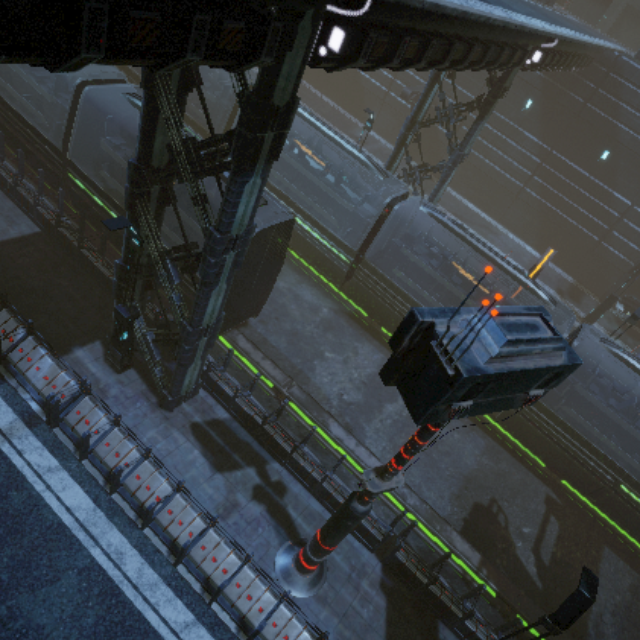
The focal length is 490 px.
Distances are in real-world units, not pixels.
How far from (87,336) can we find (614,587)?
20.3 meters

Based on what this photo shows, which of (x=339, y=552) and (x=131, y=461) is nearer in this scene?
(x=131, y=461)

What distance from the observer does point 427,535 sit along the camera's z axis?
15916 mm

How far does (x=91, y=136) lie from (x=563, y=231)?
2779 centimetres

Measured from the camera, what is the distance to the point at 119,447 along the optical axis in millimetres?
12943

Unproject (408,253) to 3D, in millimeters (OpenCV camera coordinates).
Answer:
(3566, -2672, 19019)

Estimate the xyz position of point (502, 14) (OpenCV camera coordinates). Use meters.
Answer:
(4.40, -7.33, 11.19)

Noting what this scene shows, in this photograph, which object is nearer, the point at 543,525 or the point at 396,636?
the point at 396,636

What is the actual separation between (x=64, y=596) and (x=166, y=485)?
2.88 meters

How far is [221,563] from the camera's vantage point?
1192 centimetres

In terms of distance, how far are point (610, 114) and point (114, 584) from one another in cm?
3211

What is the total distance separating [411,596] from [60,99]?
20.0 m

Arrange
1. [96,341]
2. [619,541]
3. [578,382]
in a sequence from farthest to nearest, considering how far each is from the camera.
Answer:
1. [619,541]
2. [578,382]
3. [96,341]

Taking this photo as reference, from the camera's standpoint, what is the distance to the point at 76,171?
1785 centimetres

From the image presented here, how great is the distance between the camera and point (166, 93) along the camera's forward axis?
32.0 feet

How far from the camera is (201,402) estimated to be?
50.5 ft

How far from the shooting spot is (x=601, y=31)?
112ft

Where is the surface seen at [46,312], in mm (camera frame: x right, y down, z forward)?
(-8311, -258, 15656)

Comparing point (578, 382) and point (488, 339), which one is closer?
point (488, 339)

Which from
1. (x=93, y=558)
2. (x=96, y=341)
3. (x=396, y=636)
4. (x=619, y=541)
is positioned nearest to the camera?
(x=93, y=558)

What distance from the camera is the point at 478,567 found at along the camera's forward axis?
15.2 m

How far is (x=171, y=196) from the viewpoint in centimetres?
1209

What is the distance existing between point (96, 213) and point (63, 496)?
1022 cm
